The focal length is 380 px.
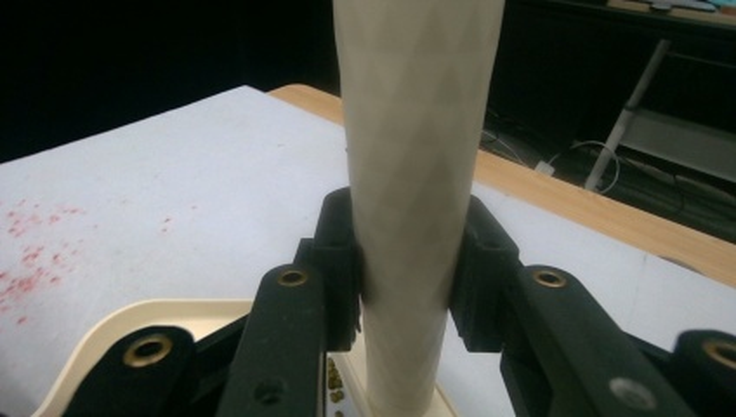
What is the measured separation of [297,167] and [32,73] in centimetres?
81.5

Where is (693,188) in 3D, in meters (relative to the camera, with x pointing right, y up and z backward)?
(1.340, 0.080, -1.539)

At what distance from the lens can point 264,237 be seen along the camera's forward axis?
302 mm

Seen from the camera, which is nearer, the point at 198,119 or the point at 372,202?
the point at 372,202

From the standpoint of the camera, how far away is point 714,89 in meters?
1.138

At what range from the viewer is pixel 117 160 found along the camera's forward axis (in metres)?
0.376

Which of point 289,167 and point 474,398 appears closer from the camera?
point 474,398

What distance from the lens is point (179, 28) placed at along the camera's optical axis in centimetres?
103.9

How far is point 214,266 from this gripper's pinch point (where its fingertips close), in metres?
0.205

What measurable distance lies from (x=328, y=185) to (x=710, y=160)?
146.6 cm

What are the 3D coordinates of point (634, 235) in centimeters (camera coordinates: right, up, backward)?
(25.0, -2.6, -35.1)

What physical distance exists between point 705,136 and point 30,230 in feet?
5.447

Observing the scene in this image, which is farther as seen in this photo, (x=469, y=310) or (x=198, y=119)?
(x=198, y=119)

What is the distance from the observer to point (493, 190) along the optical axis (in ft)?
1.205

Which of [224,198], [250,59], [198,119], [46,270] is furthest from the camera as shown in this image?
[250,59]

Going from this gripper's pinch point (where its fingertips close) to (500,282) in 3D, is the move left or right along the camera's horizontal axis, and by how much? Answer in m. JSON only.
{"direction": "right", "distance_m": 0.019}

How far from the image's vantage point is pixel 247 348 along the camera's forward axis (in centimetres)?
5.5

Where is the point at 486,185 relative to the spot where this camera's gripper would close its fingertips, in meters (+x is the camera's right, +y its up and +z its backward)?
(0.119, 0.031, -0.290)

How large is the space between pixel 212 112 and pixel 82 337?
0.313 m

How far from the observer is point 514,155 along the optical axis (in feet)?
5.601

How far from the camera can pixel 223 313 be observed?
23.6cm

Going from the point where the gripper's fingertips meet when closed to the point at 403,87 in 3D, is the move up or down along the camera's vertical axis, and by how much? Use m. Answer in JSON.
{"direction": "up", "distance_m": 0.024}

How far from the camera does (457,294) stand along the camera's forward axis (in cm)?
8.5

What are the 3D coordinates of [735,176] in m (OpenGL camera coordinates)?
(1.190, 0.103, -1.215)

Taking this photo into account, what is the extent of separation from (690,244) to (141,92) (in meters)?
1.180

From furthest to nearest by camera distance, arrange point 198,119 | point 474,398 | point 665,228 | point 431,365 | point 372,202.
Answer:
1. point 198,119
2. point 665,228
3. point 474,398
4. point 431,365
5. point 372,202
